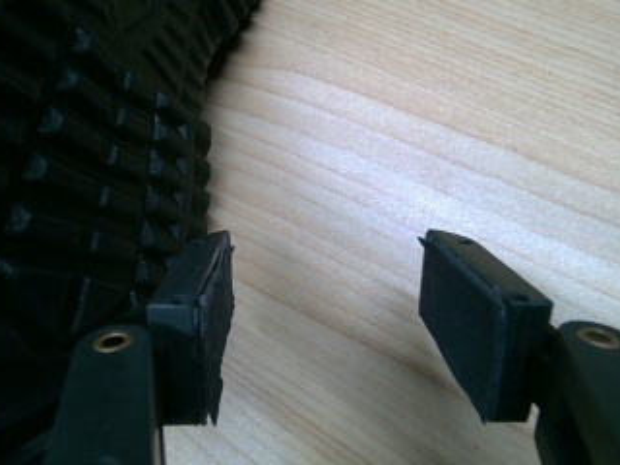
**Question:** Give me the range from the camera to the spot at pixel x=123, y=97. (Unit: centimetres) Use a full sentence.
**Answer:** From where the picture was taken, the spot at pixel x=123, y=97 is about 9.9cm away.

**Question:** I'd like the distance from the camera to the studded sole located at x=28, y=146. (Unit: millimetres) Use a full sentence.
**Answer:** The range from the camera to the studded sole located at x=28, y=146 is 78mm.

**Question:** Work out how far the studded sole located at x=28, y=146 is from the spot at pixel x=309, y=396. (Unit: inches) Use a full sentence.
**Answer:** The segment joining the studded sole located at x=28, y=146 and the spot at pixel x=309, y=396 has a length of 3.6in.

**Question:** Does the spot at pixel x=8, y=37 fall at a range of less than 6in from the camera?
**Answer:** yep

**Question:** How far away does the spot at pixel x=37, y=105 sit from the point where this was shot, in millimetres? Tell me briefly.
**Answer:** The depth of the spot at pixel x=37, y=105 is 79mm.

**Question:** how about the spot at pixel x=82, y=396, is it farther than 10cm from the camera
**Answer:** nope

